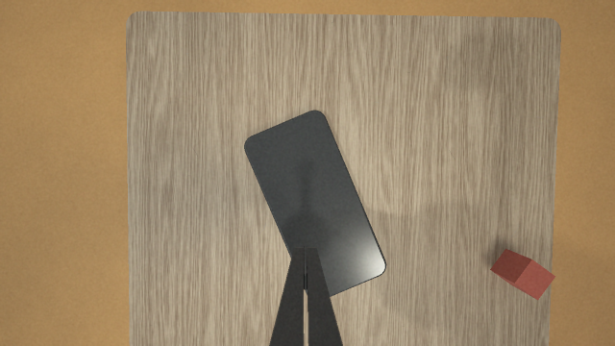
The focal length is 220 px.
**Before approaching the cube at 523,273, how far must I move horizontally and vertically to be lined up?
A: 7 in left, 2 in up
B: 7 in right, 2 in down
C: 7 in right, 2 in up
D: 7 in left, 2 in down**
B: 7 in right, 2 in down

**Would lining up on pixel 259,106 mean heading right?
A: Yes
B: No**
B: No

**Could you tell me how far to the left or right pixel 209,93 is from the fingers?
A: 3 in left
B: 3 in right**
A: 3 in left

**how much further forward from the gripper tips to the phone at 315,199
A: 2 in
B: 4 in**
A: 2 in

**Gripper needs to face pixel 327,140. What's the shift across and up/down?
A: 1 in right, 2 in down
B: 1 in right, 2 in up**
B: 1 in right, 2 in up

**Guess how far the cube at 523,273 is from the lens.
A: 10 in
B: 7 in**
B: 7 in

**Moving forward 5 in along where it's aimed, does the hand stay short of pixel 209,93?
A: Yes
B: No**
B: No

